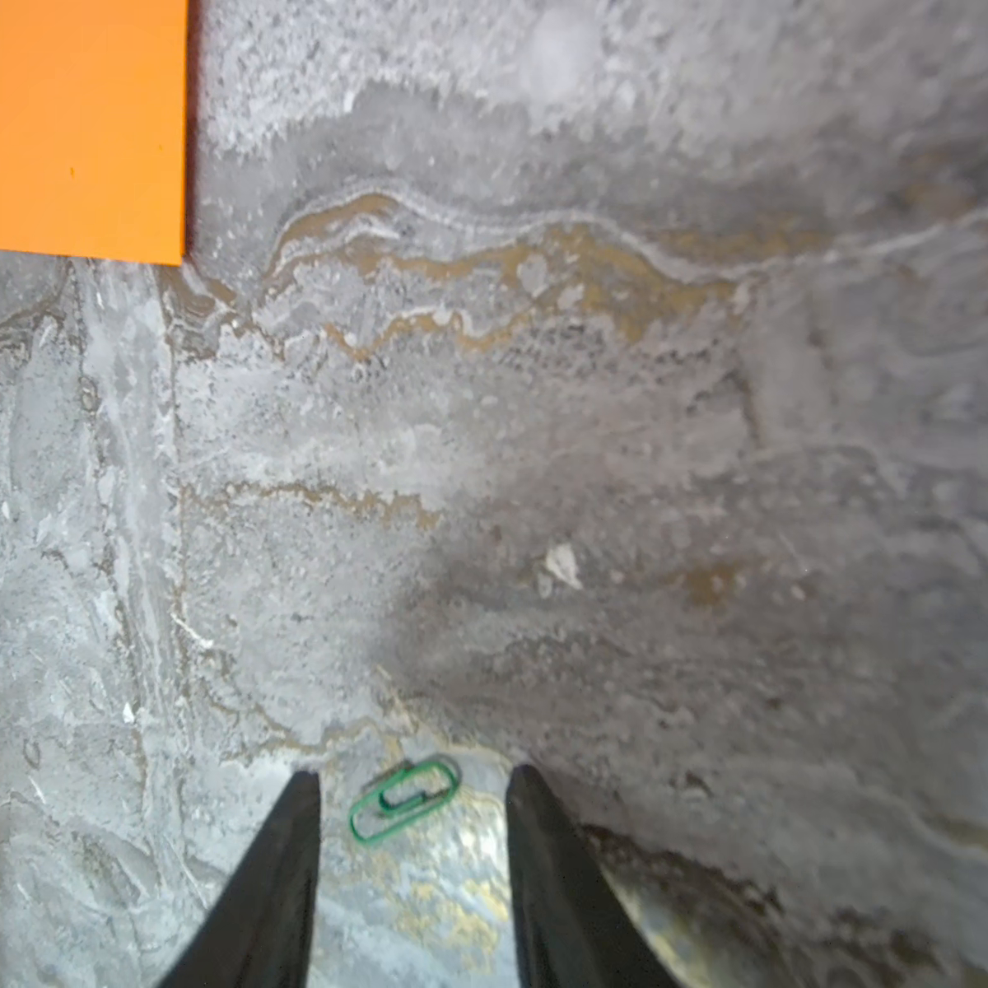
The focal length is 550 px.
Is the green paperclip at x=398, y=811 less than 10 mm away from the gripper tips or not? Return a boolean. Answer: False
